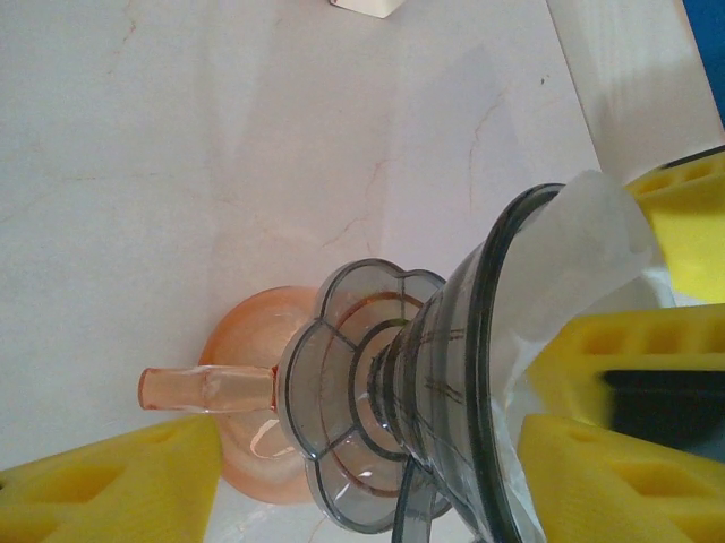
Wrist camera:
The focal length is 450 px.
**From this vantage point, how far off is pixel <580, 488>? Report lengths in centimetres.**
Close to 6.9 centimetres.

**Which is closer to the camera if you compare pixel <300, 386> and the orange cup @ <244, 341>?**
That's pixel <300, 386>.

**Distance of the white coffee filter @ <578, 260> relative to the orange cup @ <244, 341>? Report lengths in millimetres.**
About 171 millimetres apart.

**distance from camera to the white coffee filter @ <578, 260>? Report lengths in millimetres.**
The depth is 88 millimetres.

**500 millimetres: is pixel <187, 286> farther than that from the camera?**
no

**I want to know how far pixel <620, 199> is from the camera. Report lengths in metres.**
It's about 0.097 metres away.

